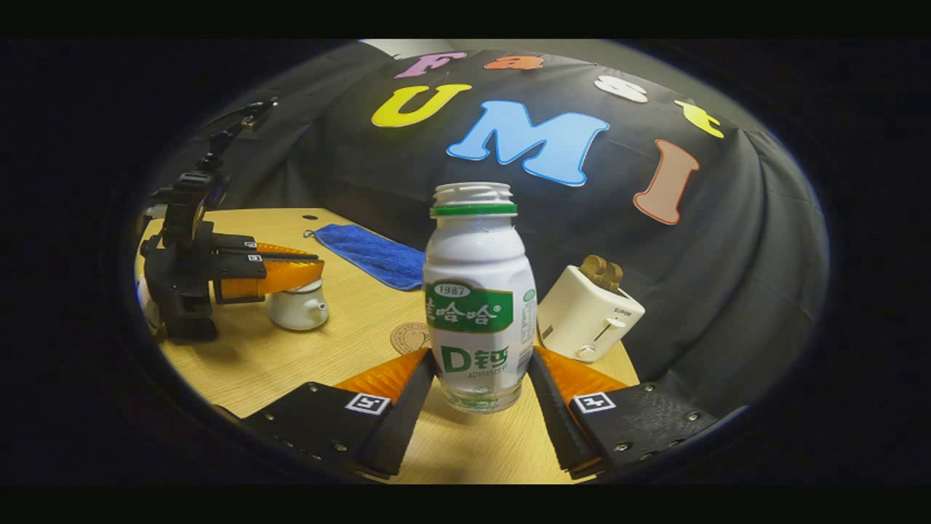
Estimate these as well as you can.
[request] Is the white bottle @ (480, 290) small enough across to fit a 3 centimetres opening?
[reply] nope
